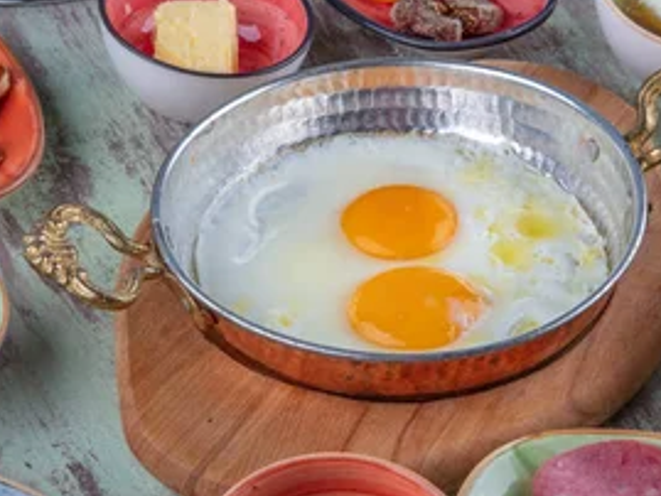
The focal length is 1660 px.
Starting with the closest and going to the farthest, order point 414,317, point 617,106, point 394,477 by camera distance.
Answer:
point 394,477 < point 414,317 < point 617,106

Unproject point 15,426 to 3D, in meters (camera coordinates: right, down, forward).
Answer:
(-0.38, 0.21, 1.98)

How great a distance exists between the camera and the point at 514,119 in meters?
2.18

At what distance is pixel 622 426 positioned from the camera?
2.00 m

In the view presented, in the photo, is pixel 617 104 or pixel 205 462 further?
pixel 617 104

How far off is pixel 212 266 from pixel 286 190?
17 centimetres

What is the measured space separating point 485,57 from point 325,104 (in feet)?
1.40

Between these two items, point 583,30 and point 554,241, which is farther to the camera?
point 583,30

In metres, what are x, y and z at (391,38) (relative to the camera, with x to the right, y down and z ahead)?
(0.09, -0.31, 2.45)

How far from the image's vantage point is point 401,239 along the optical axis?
206 centimetres

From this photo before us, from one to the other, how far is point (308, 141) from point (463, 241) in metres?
0.27

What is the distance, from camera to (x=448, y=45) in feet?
7.87

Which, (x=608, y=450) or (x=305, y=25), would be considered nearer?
(x=608, y=450)

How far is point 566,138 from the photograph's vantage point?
2.14 meters

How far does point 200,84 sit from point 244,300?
1.36 feet

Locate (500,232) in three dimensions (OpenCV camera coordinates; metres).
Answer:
(0.21, -0.02, 2.09)

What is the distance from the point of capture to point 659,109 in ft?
8.02

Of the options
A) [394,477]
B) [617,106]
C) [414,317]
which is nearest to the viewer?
[394,477]

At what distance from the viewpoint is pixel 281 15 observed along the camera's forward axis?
8.08 feet

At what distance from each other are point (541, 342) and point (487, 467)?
0.59ft

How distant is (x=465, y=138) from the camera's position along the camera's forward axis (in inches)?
86.9

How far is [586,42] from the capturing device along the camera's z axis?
2570 mm

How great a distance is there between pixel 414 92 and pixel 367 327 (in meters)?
0.40
